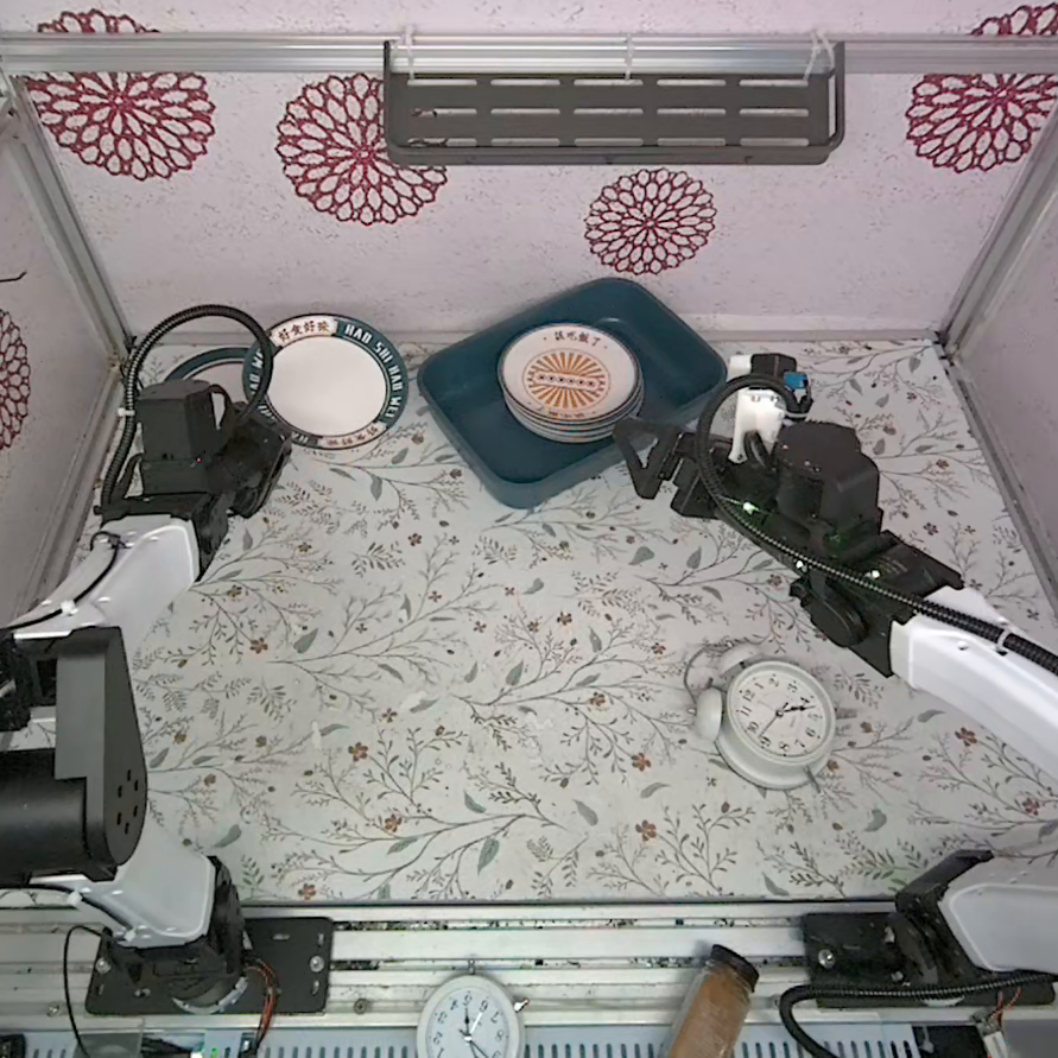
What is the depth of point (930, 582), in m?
0.591
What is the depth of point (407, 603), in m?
0.986
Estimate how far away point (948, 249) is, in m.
1.189
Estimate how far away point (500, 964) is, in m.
0.771
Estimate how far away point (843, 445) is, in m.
0.614
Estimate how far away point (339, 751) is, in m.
0.875
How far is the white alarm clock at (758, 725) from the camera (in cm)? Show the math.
Edge pixels: (758, 660), (758, 790)
Actual span ≈ 12.1 cm
Span in the image = 790 − 660 = 130 px
Focal length ≈ 880 px
Depth = focal length × actual span / span in the image = 880 × 12.1 / 130 = 81.9 cm
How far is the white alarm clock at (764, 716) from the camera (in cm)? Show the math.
Edge pixels: (694, 716), (835, 716)
Actual span ≈ 13.6 cm
Span in the image = 835 − 694 = 141 px
Depth = focal length × actual span / span in the image = 880 × 13.6 / 141 = 84.9 cm
